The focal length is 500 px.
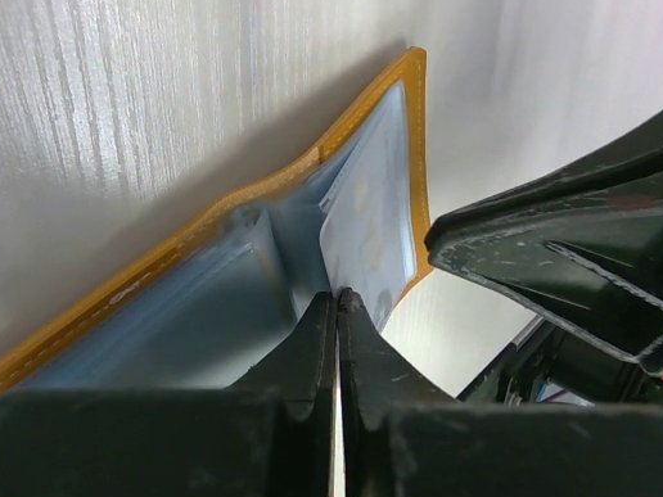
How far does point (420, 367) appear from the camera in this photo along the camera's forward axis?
27.7cm

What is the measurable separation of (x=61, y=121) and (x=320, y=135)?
7.2 centimetres

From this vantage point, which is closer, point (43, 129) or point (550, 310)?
point (43, 129)

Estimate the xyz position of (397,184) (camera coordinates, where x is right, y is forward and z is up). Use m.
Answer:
(0.022, 0.168, 0.021)

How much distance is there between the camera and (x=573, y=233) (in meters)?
0.153

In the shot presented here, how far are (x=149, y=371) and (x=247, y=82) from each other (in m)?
0.071

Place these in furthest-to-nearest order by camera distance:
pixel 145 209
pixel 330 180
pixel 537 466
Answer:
1. pixel 330 180
2. pixel 145 209
3. pixel 537 466

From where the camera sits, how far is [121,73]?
9.8 cm

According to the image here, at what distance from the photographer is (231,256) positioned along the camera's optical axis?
119 millimetres

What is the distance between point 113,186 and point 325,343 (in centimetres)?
5.5

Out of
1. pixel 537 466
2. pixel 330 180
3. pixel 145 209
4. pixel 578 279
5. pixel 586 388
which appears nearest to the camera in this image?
pixel 537 466

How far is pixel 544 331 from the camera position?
425mm

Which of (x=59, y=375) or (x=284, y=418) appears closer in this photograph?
(x=284, y=418)

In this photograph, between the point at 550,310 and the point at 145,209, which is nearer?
the point at 145,209

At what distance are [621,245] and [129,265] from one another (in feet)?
0.470

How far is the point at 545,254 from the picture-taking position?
0.521ft

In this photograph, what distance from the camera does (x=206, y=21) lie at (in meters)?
0.107

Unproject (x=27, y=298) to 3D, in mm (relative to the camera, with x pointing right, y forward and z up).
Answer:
(-61, 101, -10)

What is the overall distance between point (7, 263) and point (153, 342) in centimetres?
3.3

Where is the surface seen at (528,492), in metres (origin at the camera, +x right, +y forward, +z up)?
(0.012, 0.030, -0.015)

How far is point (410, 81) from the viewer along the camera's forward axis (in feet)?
0.524

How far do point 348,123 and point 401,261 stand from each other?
62 mm

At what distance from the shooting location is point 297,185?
5.22 inches
